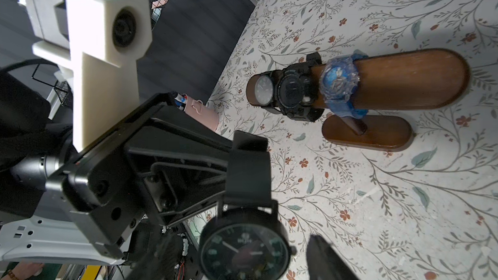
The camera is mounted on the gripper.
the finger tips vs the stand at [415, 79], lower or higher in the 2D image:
Lower
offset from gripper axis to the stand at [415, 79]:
Right 14.2 cm; up 3.6 cm
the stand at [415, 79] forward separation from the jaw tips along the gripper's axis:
11.7 cm
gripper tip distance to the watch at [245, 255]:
0.7 cm
